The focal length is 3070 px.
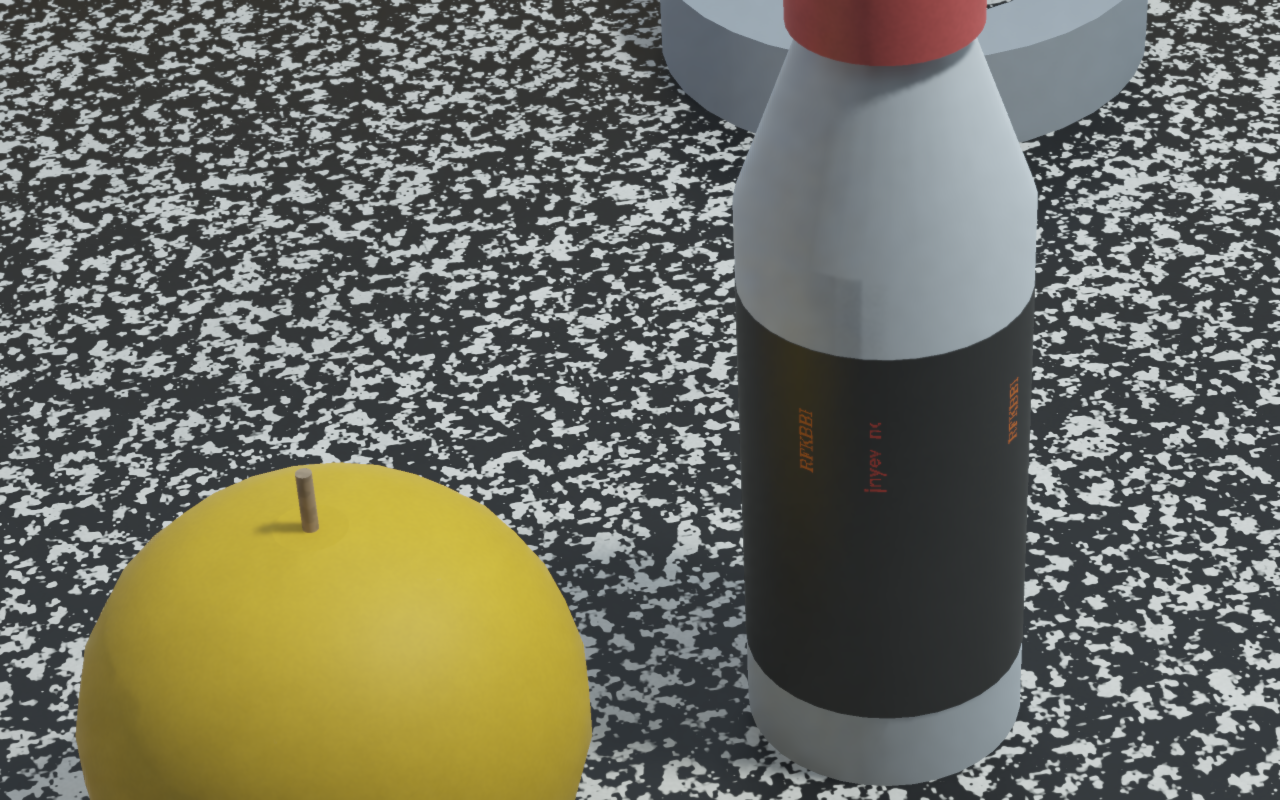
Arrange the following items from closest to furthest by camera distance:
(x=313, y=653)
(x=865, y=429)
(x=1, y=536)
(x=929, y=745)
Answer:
(x=313, y=653)
(x=865, y=429)
(x=929, y=745)
(x=1, y=536)

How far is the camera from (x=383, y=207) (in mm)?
669

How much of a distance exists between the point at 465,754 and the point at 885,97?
0.113 metres

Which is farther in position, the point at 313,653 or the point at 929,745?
the point at 929,745

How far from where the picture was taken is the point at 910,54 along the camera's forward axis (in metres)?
0.441

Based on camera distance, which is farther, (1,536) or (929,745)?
(1,536)

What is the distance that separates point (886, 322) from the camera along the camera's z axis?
458mm

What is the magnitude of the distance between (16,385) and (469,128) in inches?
5.09

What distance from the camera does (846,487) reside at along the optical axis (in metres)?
0.477

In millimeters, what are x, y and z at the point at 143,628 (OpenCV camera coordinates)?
(-73, 34, 453)

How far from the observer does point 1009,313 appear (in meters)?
0.467

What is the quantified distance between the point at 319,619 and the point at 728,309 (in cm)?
20.4

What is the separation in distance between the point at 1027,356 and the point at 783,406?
39mm

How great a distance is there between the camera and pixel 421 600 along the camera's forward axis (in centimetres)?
44.8

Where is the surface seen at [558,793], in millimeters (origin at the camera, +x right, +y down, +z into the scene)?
(-12, 59, 463)

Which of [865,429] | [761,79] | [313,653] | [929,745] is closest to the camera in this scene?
[313,653]

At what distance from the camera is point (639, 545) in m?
0.568

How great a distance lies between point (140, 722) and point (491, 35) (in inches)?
12.39

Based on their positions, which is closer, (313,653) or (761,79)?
(313,653)

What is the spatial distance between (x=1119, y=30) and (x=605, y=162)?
118mm

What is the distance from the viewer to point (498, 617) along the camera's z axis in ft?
1.489

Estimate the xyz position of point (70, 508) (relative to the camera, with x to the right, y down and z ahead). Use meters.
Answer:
(-0.109, 0.021, 0.585)

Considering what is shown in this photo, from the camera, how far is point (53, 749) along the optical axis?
529 mm
